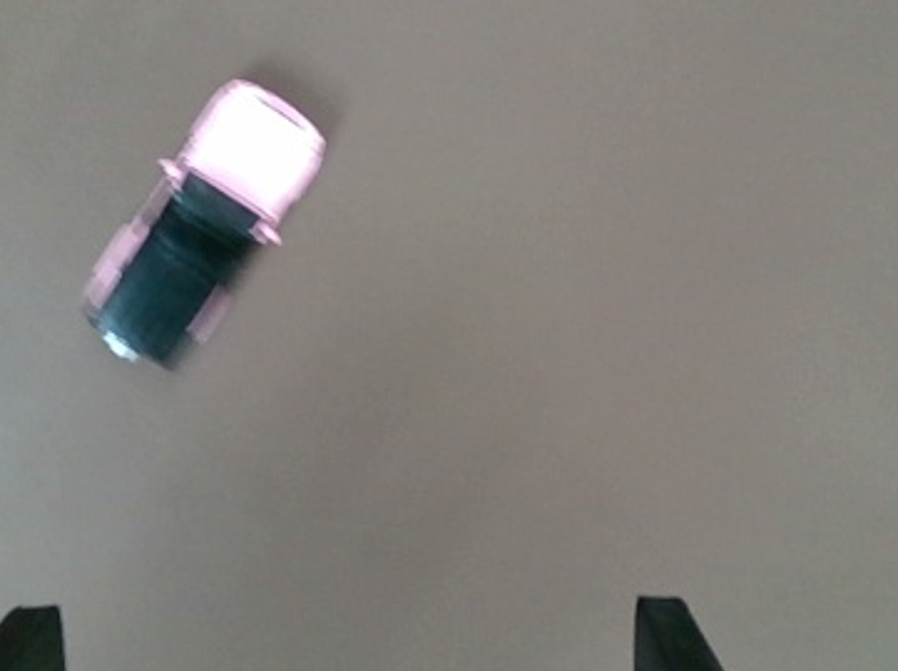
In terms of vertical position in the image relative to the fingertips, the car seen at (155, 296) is further up.
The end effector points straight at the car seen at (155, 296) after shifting 10 centimeters to the left and 2 centimeters up.
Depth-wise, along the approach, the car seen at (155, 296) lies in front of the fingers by 26 centimeters.
